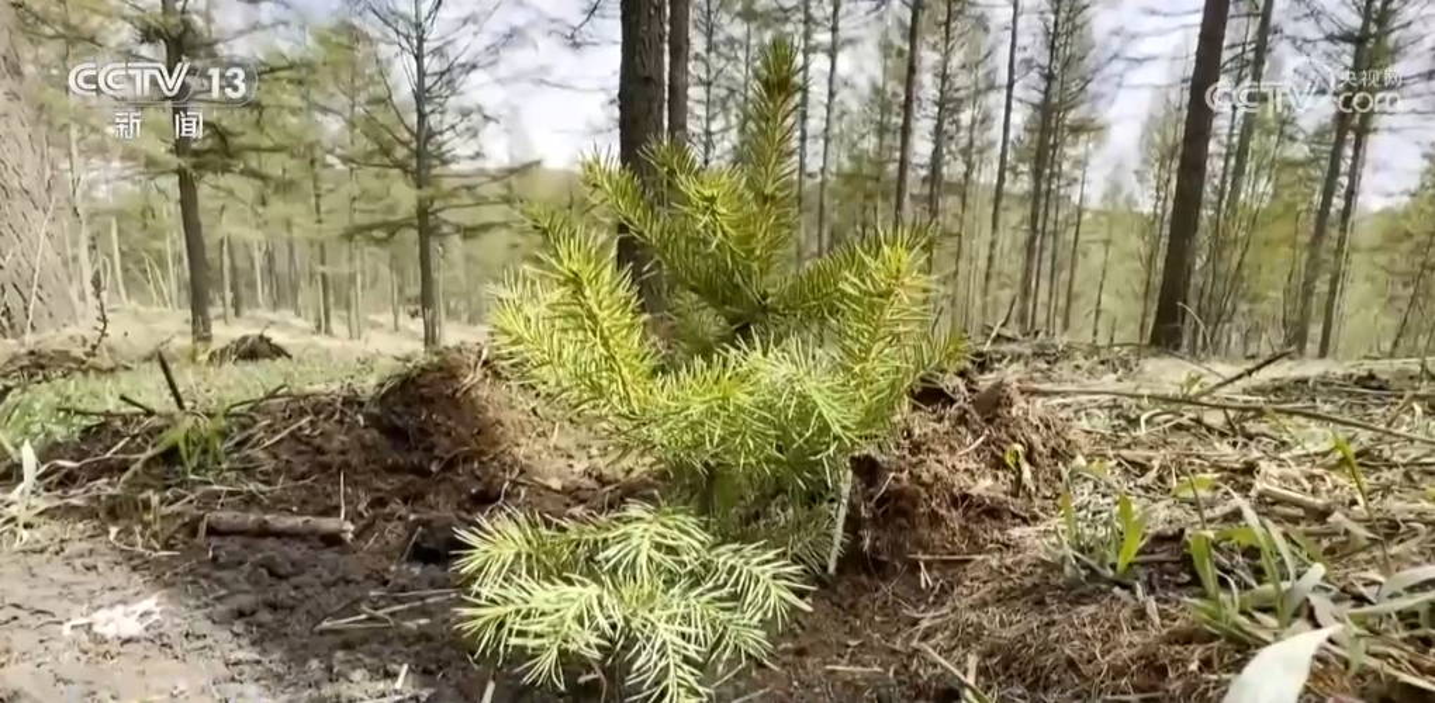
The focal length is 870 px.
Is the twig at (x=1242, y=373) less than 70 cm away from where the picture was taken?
no
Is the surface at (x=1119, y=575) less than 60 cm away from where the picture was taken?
no
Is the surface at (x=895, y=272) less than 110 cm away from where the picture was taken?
yes
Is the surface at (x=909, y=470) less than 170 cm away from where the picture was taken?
yes
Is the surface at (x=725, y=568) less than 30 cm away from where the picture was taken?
no
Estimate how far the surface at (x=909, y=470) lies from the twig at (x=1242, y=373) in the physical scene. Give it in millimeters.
Taking depth into account, the twig at (x=1242, y=373) and the surface at (x=909, y=470) are 553 mm apart.
